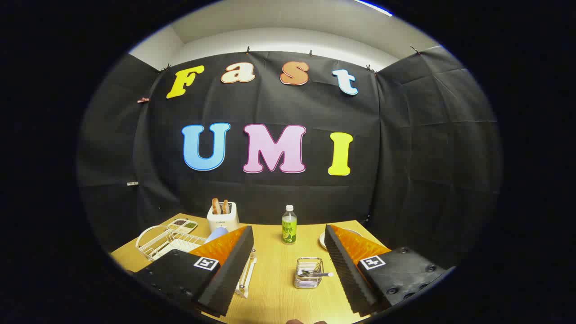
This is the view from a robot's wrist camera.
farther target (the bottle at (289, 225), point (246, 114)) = Point (246, 114).
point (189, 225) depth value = 56.6 centimetres.
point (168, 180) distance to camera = 68.3 centimetres.
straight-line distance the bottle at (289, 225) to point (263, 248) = 16.9 centimetres.
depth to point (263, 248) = 52.0 centimetres.
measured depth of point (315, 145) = 82.0 centimetres.
